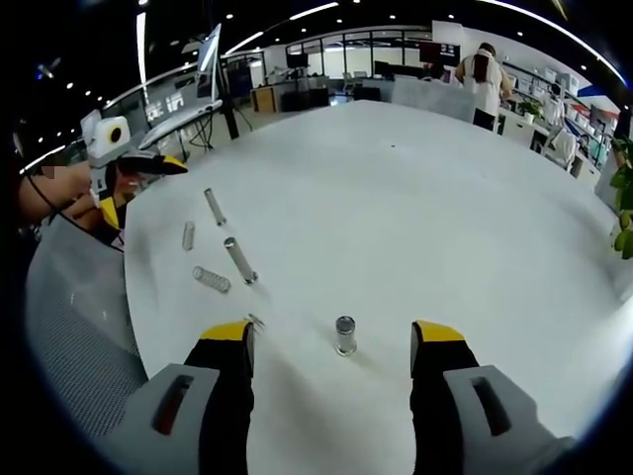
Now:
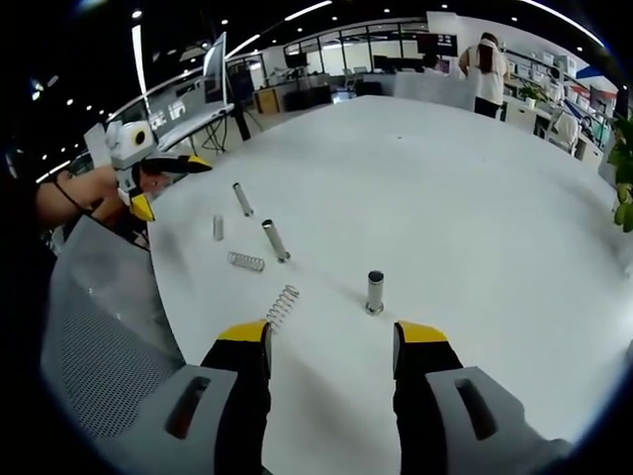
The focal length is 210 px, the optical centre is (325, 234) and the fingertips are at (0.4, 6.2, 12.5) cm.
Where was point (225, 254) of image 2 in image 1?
[191, 268]
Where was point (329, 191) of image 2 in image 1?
[311, 202]
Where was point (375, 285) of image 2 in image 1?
[344, 334]
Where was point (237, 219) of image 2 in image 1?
[209, 227]
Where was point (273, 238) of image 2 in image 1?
[237, 259]
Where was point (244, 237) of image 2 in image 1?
[214, 249]
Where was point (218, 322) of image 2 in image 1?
[180, 342]
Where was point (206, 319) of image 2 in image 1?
[171, 335]
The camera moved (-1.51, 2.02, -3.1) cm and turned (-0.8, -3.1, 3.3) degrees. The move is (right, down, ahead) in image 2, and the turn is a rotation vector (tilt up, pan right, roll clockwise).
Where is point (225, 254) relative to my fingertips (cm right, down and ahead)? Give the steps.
Same point in image 1: (191, 268)
Lens distortion: too large to triangulate
Depth: about 26.9 cm
Right of the camera: about -14.0 cm
Down from the camera: about 2.8 cm
From the fingertips = (right, down, depth) - fingertips = (-14.0, 2.8, 26.9) - (0.4, 6.2, 12.5) = (-14.4, -3.4, 14.4) cm
Would the fingertips close on that exact spot? no
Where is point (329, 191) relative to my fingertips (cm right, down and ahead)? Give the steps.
Same point in image 1: (311, 202)
Lens distortion: small
With the camera's turn undone = (311, 202) rotated by (0.8, 3.1, -3.3) degrees = (320, 200)
Shift in x = 320 - 329 = -9 px, too small to triangulate
Depth: about 33.3 cm
Right of the camera: about 0.7 cm
Down from the camera: about -7.0 cm
From the fingertips = (right, down, depth) - fingertips = (0.7, -7.0, 33.3) - (0.4, 6.2, 12.5) = (0.3, -13.2, 20.8) cm
Would the fingertips close on that exact spot? no
